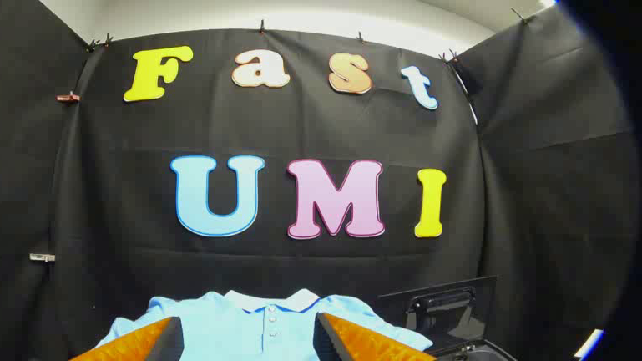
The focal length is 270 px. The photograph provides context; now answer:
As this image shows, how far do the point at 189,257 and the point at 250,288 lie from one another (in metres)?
0.244

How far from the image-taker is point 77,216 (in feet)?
2.405

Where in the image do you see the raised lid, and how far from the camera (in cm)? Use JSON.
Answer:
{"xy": [442, 309], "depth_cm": 46.0}

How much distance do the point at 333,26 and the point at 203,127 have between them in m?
0.954

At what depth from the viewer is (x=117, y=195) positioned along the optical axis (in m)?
0.797

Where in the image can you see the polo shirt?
(250,349)

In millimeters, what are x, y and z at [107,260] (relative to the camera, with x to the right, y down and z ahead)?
(-774, 334, 742)

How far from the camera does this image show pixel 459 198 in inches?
44.10

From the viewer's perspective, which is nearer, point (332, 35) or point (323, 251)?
point (323, 251)

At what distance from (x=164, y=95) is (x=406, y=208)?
1.096 meters

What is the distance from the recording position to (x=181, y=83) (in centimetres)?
96.7

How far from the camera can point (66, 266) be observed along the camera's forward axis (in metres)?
0.663

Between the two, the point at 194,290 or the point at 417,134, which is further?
the point at 417,134

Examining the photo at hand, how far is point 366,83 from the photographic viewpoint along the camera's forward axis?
117.7 cm

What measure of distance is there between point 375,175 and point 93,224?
1.110 m

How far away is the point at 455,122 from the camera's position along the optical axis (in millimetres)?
1249

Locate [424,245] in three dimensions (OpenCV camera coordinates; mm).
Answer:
(430, 278, 1021)

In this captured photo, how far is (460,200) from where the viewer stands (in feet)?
3.668
